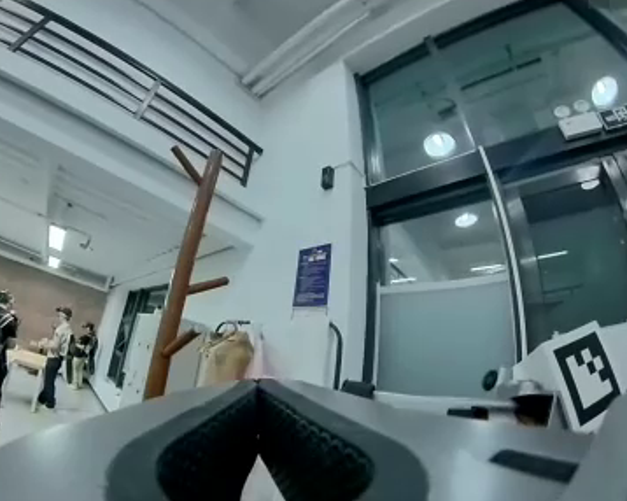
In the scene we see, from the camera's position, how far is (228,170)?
2763 millimetres

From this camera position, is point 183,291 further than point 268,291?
No

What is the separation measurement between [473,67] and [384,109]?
1.010 m

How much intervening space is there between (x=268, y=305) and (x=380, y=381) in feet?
3.323

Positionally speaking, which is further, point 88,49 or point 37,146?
point 88,49

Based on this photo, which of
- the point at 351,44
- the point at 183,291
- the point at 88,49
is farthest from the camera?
the point at 351,44

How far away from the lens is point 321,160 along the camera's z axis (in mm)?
2388

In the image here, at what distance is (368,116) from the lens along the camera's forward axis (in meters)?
2.793

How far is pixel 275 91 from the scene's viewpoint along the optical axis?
348.7cm

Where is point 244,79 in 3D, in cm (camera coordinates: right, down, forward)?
(-89.3, -246.1, 331.5)

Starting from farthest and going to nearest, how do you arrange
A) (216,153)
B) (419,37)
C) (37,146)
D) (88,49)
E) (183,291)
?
1. (419,37)
2. (88,49)
3. (37,146)
4. (216,153)
5. (183,291)

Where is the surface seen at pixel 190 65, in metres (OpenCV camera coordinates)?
(-1.426, -2.334, 2.654)

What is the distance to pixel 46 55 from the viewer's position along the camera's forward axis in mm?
1229

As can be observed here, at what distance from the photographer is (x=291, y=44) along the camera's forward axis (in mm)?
2820

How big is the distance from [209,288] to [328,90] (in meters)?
2.986

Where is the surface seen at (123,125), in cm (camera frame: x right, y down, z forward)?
(-140.7, -98.8, 157.9)

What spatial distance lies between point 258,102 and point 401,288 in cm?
327.2

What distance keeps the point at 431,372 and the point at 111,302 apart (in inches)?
255.09

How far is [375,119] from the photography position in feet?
9.145

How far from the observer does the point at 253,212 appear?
2549mm

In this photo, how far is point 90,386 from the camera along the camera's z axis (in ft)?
14.632

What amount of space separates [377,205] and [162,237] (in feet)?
9.170

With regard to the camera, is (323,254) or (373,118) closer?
(323,254)
